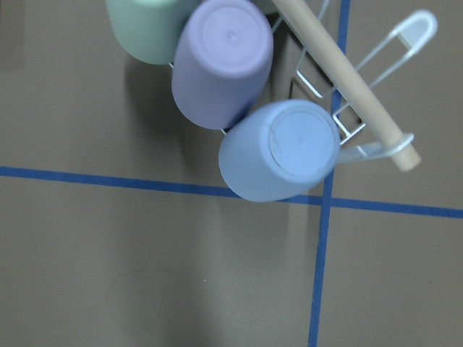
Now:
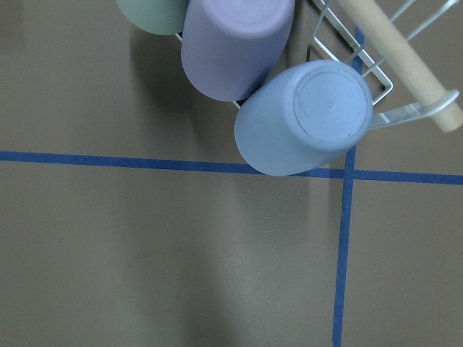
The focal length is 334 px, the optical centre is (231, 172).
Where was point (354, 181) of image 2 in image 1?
[331, 208]
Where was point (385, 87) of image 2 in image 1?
[362, 121]
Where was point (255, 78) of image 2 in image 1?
[238, 111]
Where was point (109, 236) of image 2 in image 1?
[94, 252]
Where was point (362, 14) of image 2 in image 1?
[330, 64]
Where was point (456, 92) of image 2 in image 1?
[412, 135]
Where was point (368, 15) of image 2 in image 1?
[336, 65]
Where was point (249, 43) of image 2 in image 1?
[232, 82]
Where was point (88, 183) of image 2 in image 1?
[77, 200]
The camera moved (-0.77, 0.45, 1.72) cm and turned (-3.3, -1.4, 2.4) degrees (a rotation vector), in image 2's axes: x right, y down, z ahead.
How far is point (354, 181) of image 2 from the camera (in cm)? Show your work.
In image 1: (331, 208)
Lens distortion: small
With the camera's turn undone = (331, 208) rotated by (3.3, 1.4, -2.4) degrees = (341, 184)
Parallax in x = 341 - 354 = -13 px
Pixels from centre = 341 - 231 = 110 px
Depth = (focal length × move right - pixels from centre × move ahead) / parallax = (334 × (-0.77) - 110 × 1.72) / (-13) = (-257.18 - 189.2) / (-13) = -446.38 / (-13) = 34.3 cm
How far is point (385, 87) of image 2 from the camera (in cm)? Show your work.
In image 1: (362, 121)
Lens distortion: small
With the camera's turn undone = (362, 121) rotated by (3.3, 1.4, -2.4) degrees = (370, 95)
Parallax in x = 370 - 385 = -15 px
Pixels from centre = 370 - 231 = 139 px
Depth = (focal length × move right - pixels from centre × move ahead) / parallax = (334 × (-0.77) - 139 × 1.72) / (-15) = (-257.18 - 239.08) / (-15) = -496.26 / (-15) = 33.1 cm
